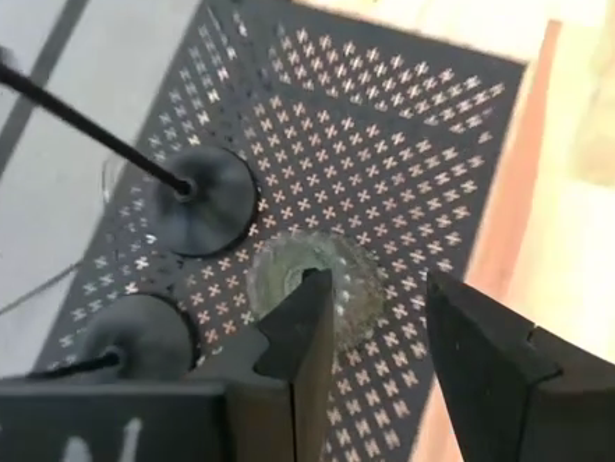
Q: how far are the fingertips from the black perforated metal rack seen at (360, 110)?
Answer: 18.9 centimeters
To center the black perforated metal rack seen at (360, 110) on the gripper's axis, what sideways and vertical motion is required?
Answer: right: 0.1 centimeters, then up: 2.1 centimeters
